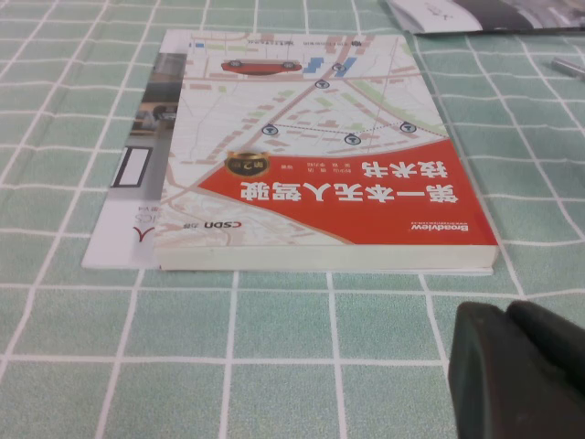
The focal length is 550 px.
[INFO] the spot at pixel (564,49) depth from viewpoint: 49.7 cm.
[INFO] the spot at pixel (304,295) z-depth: 29.0 cm.
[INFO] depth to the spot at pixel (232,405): 24.4 cm.
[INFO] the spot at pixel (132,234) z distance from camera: 32.3 cm.
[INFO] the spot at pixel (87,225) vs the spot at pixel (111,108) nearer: The spot at pixel (87,225).
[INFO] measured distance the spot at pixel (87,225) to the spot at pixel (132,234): 3.2 cm.
